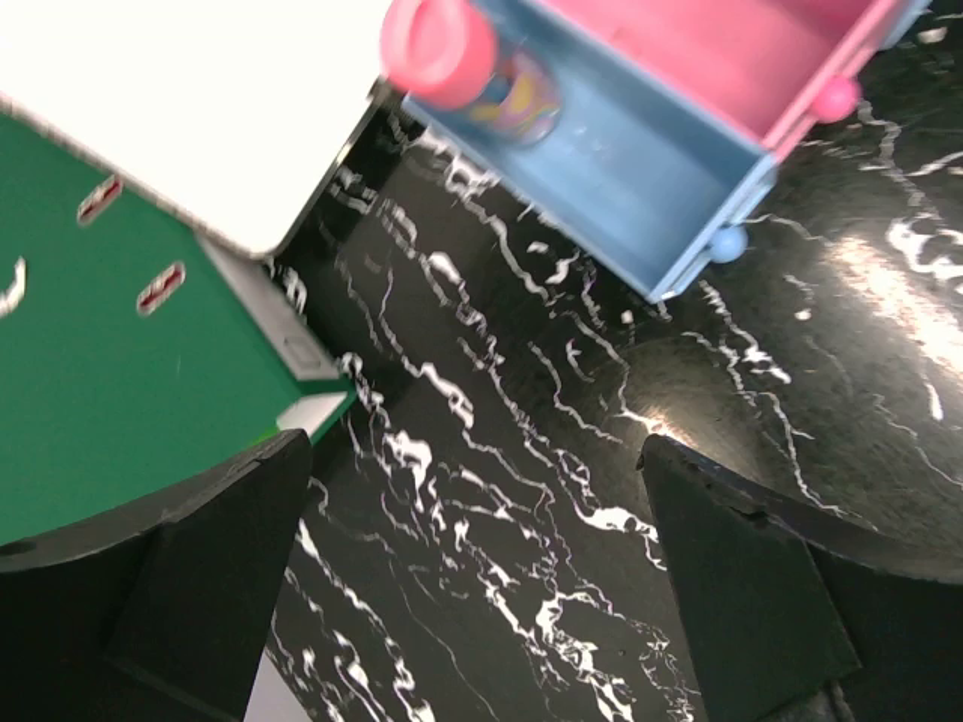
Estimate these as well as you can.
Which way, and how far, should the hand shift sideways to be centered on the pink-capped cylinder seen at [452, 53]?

0.01 m to the left.

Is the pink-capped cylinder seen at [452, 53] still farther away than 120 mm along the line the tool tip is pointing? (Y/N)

Y

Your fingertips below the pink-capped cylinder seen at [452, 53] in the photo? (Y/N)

Y.

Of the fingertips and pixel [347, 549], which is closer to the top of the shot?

The fingertips.

